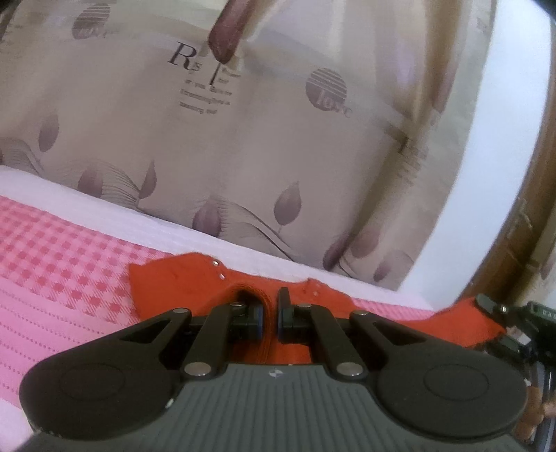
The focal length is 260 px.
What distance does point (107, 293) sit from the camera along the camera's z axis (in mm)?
257

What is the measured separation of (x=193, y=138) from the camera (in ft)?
1.272

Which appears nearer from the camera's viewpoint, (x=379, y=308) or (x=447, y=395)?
(x=447, y=395)

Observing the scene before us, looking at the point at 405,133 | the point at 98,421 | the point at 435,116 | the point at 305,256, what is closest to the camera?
the point at 98,421

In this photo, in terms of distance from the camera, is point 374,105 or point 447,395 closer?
point 447,395

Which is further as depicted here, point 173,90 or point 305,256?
point 305,256

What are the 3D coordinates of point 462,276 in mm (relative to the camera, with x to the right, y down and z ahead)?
(663, 160, 723)

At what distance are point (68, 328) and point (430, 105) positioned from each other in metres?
0.637

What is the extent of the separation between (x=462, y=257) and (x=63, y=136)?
1.088 metres

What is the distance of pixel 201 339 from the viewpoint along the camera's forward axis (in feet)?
0.238

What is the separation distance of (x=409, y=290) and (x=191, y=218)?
24.80 inches

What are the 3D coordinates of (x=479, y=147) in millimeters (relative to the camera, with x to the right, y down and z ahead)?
(549, -223, 502)

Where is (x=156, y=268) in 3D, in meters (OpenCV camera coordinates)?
(-0.153, 0.049, 0.317)

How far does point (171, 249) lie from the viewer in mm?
393

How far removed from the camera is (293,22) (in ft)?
1.008

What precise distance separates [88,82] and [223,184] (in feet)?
1.037

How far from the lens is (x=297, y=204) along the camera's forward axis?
493 mm

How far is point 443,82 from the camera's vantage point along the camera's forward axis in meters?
0.352

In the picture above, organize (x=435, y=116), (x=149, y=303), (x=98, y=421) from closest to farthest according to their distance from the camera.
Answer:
1. (x=98, y=421)
2. (x=149, y=303)
3. (x=435, y=116)

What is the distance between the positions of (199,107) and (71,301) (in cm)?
32.3

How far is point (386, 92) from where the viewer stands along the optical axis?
39.2cm

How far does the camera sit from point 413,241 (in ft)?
1.905

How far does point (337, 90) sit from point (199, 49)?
0.772 ft
